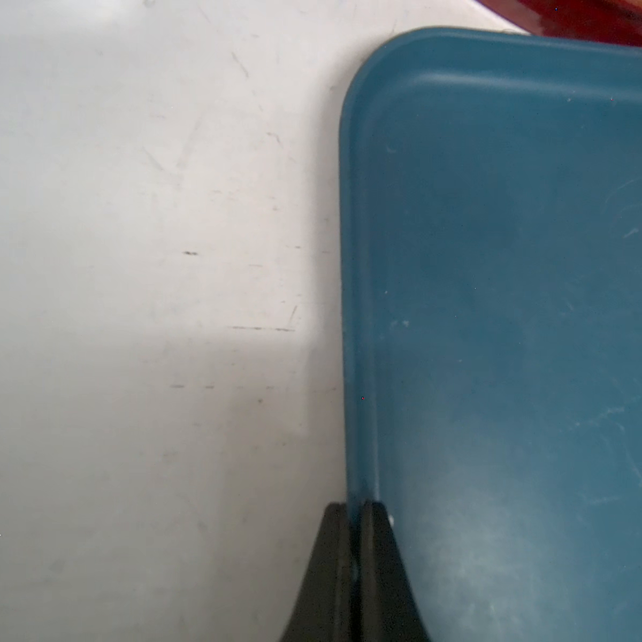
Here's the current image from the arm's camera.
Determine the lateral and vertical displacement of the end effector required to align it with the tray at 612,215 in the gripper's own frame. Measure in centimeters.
8.2 cm to the right / 6.2 cm up
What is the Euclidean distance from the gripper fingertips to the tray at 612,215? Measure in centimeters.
11.7 cm
